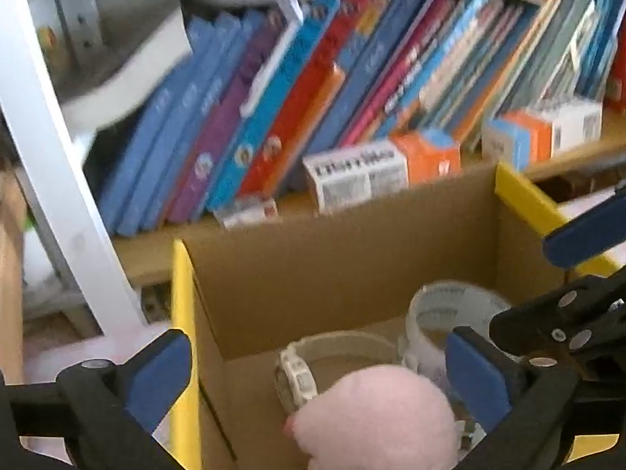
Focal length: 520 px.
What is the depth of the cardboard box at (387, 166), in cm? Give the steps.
Actual size: about 14.9 cm
Opposite edges: (309, 186), (459, 149)
Size in pixels = sqrt((459 - 309)^2 + (186 - 149)^2) = 154 px
Distance from the camera = focal length * actual size / size in pixels = 520 * 14.9 / 154 = 50.3 cm
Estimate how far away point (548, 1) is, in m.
0.48
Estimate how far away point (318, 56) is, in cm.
46.9
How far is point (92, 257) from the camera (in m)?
0.40
